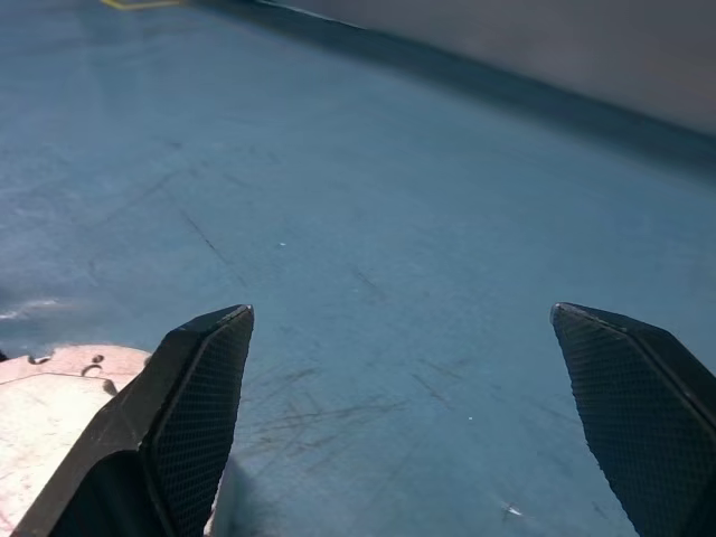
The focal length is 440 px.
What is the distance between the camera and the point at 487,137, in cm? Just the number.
37.8
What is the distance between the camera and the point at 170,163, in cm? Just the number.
30.4
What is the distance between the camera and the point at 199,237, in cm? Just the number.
24.6
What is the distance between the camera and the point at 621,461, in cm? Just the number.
7.6
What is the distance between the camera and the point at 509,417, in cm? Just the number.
17.8
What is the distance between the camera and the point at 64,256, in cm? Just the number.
22.4
